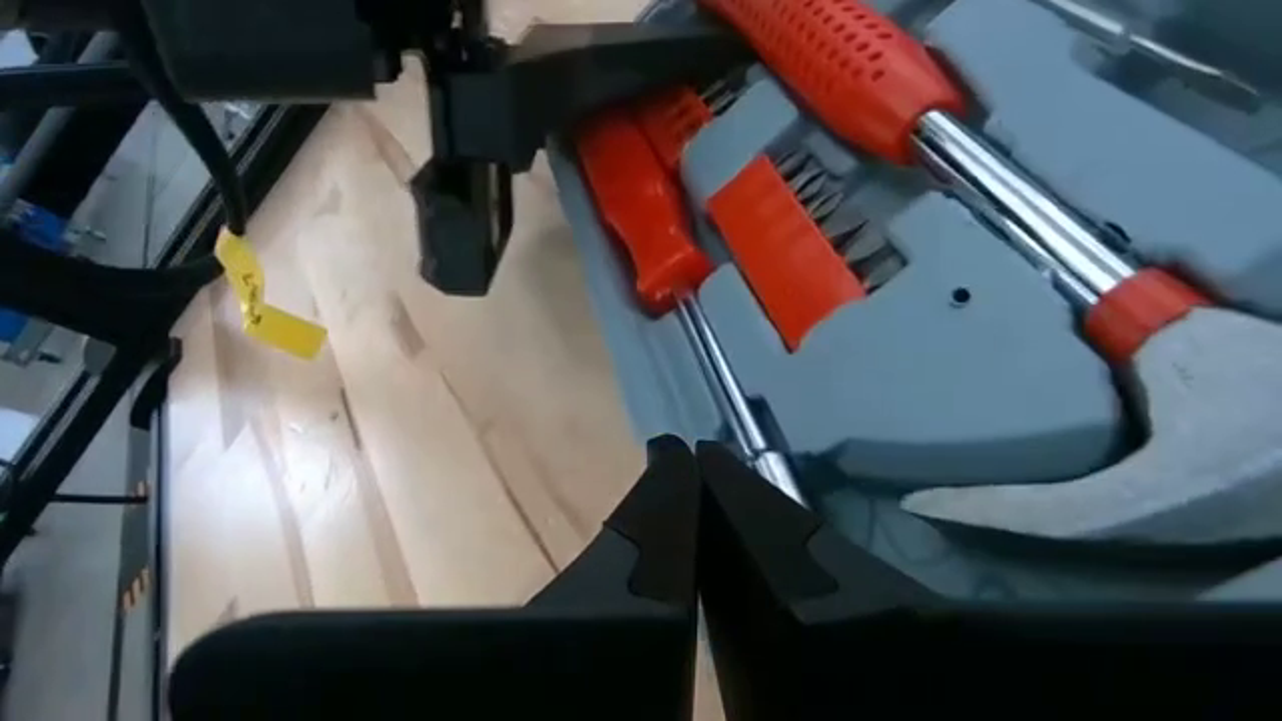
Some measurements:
How wide does the shaft at 1048,231 measure? I need it in cm. Digits only. 1.0
For this photo, is the shaft at 1048,231 or the screwdriver at 629,181 closer to the camera? shaft
